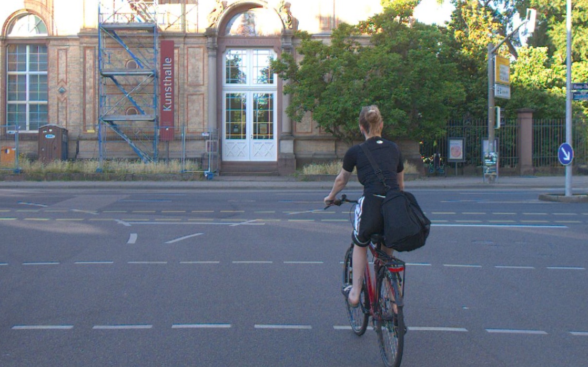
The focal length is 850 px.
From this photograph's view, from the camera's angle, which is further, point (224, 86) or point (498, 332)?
point (224, 86)

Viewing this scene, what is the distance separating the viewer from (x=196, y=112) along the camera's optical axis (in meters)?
40.6

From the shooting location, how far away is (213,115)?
4013 centimetres

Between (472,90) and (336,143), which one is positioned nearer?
(336,143)

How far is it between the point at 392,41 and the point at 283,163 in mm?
7605

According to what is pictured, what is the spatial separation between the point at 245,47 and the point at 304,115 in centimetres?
423

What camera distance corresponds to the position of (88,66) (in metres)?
40.2

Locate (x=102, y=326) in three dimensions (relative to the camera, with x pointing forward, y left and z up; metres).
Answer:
(7.29, 1.64, -1.17)

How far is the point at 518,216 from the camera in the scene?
1906cm

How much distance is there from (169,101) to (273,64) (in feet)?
15.9

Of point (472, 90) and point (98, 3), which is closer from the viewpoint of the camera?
point (98, 3)

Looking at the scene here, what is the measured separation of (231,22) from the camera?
4050 cm

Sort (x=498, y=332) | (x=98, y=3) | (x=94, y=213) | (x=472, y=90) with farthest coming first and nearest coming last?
1. (x=472, y=90)
2. (x=98, y=3)
3. (x=94, y=213)
4. (x=498, y=332)

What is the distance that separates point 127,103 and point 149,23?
3.86 meters

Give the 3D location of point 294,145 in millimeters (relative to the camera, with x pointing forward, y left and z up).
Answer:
(40603, -10, 1740)

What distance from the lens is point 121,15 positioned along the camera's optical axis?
125 ft

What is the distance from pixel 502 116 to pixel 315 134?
10.00 metres

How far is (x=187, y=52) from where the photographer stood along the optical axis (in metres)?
40.4

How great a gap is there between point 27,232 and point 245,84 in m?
26.1

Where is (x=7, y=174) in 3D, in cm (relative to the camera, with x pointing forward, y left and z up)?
(3577, 1218, 35)

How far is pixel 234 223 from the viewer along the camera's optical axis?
17.1 m

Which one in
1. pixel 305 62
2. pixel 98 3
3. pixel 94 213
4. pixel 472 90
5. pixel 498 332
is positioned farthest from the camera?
pixel 472 90

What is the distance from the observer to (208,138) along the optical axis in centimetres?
4004
